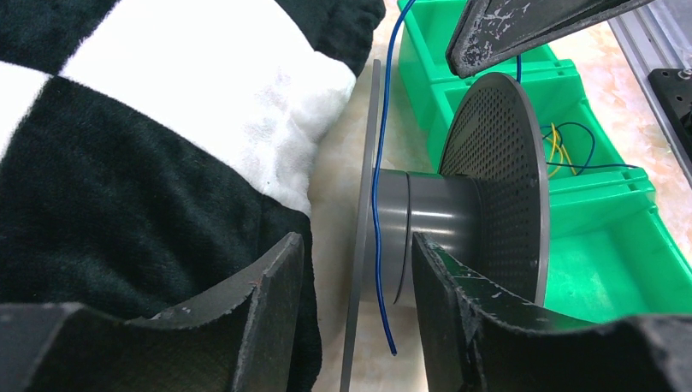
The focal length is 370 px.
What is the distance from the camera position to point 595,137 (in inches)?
13.44

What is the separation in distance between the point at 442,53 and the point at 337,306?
0.314m

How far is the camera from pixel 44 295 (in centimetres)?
12.6

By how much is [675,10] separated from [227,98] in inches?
24.89

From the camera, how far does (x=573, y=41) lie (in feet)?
1.538

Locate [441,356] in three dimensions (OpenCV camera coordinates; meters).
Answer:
(0.025, 0.042, 0.096)

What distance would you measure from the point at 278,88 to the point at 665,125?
0.432 m

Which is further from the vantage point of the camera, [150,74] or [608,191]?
[608,191]

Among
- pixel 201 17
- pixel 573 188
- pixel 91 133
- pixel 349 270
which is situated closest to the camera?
pixel 91 133

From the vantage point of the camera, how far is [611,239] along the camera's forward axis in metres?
0.331

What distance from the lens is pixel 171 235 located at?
16.2 cm

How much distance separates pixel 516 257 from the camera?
14.3 centimetres

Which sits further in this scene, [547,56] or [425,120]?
[547,56]

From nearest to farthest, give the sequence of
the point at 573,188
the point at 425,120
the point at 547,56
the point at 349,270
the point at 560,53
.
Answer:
1. the point at 573,188
2. the point at 349,270
3. the point at 425,120
4. the point at 547,56
5. the point at 560,53

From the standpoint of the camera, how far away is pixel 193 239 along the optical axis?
169mm

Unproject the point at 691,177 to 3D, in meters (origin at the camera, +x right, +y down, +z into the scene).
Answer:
(0.359, -0.019, 0.368)

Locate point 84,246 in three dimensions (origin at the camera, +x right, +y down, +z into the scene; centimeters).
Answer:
(-9.7, 1.9, 13.9)

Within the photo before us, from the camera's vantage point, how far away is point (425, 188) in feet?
0.642

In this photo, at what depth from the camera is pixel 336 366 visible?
281mm

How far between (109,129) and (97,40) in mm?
48

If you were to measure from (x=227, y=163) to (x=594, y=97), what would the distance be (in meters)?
0.433

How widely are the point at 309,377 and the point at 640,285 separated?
0.990 ft

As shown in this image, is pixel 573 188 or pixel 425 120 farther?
pixel 425 120
